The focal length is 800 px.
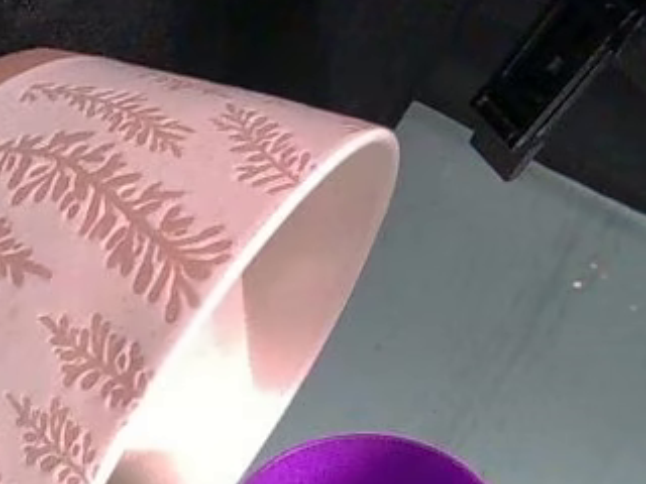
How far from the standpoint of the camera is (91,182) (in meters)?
0.135

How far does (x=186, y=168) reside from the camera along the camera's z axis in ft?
0.442

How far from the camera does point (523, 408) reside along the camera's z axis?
0.770 m

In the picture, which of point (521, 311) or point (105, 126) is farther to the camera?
point (521, 311)

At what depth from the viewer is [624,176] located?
790mm

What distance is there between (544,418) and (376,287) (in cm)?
20.8

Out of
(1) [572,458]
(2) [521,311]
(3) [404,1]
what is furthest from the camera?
(2) [521,311]

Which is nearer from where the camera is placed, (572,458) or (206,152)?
(206,152)

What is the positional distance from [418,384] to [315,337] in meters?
0.561

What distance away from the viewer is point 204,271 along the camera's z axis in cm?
12.1

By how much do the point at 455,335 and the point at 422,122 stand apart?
23.9 cm

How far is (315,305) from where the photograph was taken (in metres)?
0.233

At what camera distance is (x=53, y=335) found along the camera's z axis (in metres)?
0.123

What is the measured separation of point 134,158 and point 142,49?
8.8 centimetres

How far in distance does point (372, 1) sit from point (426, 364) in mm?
487

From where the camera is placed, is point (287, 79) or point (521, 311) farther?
point (521, 311)

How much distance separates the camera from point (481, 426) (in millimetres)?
765

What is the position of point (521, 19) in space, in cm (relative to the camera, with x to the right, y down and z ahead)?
(19.4, -21.8, 79.3)

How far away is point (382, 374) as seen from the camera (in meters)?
0.783

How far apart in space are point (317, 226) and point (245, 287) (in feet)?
0.103

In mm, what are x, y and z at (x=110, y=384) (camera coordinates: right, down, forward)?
(-32, 21, 118)

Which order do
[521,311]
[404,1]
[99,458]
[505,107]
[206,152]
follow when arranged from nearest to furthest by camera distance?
[99,458]
[206,152]
[505,107]
[404,1]
[521,311]

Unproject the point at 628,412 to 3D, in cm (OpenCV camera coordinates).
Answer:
(29.6, 16.6, 76.8)
